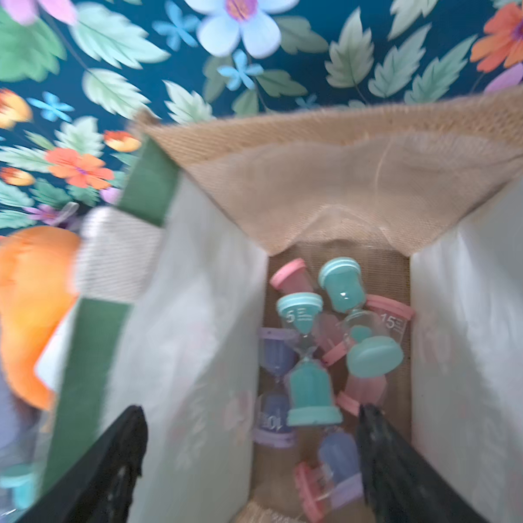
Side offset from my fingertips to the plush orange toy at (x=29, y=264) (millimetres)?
Left: 243 millimeters
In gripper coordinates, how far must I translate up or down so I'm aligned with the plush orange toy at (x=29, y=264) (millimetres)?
Down: 69 millimeters
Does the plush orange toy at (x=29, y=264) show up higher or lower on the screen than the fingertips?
Higher
